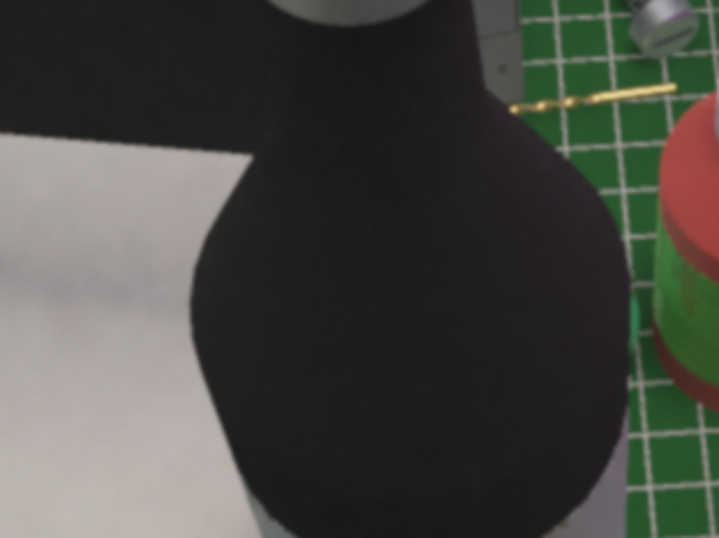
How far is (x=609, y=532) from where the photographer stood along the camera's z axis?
1.341 feet

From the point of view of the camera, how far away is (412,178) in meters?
0.302

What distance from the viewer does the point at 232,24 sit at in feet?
1.417

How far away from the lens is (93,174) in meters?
0.604

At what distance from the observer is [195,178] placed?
1.968 feet

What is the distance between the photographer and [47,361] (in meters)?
0.576

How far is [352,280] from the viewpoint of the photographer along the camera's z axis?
31.8cm

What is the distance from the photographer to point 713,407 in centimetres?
54.6

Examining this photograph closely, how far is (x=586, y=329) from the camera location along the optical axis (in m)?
0.342
